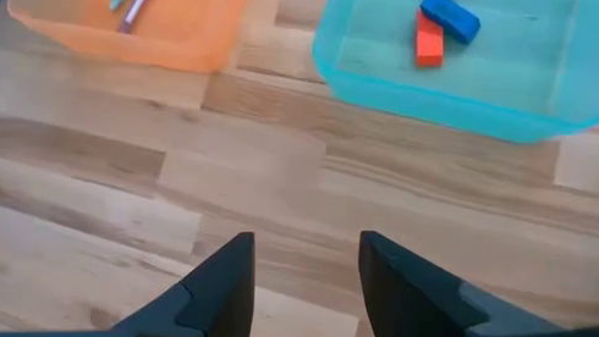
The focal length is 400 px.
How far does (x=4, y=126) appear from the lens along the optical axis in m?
0.378

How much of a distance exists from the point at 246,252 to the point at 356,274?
0.755 feet

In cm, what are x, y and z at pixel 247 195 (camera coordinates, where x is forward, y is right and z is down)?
(33.0, -4.4, 2.3)

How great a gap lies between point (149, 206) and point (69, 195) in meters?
0.083

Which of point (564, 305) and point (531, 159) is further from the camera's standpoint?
point (531, 159)

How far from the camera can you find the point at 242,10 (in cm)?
37.1

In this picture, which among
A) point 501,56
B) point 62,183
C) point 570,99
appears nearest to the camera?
point 570,99

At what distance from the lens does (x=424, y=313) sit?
7.0 centimetres

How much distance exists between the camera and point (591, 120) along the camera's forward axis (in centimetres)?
24.6

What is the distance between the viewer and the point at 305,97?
343 millimetres

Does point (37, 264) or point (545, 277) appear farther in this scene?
point (37, 264)

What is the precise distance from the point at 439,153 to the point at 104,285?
0.299m

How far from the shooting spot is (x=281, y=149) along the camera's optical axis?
0.335 metres

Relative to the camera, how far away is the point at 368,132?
0.329 meters

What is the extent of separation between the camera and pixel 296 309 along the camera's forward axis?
0.304m

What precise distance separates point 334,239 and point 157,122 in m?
0.191

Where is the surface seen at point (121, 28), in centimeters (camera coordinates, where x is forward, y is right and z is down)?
(38.4, -17.6, -13.8)

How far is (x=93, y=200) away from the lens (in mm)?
347

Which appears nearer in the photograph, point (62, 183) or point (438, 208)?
point (438, 208)

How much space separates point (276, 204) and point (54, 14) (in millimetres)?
283

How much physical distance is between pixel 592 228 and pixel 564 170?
4.5cm

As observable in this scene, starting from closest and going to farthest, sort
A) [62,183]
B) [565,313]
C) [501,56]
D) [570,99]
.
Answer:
[565,313] → [570,99] → [501,56] → [62,183]

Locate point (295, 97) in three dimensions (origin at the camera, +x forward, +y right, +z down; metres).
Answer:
(0.344, -0.004, -0.061)
